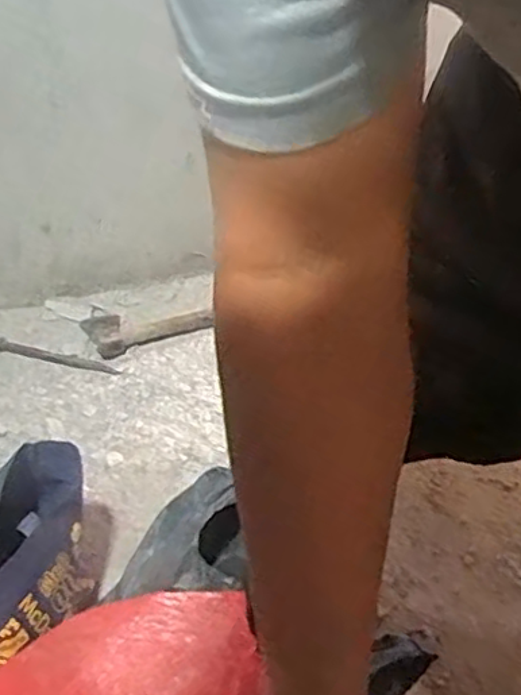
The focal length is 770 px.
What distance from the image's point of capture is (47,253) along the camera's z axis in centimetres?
136.6

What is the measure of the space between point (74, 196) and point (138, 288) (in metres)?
0.254

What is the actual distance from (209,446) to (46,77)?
22.90 inches

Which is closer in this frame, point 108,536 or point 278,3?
point 278,3

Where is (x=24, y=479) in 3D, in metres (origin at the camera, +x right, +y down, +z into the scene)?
(-0.254, 0.143, 0.817)

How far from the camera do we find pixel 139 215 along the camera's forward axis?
4.358 ft

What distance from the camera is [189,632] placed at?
639 millimetres

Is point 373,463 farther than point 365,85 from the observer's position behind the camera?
Yes

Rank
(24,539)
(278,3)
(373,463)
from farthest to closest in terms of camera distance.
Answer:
(24,539), (373,463), (278,3)

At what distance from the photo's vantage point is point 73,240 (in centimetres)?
129.9

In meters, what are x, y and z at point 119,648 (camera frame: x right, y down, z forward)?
(-0.119, 0.254, 0.636)

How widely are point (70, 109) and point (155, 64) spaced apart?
0.152 m

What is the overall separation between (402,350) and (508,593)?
2.579 feet

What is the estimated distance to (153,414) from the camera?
1.231m

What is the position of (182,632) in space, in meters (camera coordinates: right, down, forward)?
(-0.065, 0.241, 0.640)

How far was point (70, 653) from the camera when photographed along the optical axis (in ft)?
2.101

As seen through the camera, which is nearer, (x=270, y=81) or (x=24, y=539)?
(x=270, y=81)

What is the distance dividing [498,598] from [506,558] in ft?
0.207

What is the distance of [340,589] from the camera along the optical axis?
36.2cm

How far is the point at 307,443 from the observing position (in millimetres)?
352

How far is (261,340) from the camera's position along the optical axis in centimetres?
34.2

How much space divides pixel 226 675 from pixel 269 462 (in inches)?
11.75

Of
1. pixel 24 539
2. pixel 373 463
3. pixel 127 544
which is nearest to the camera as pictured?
pixel 373 463
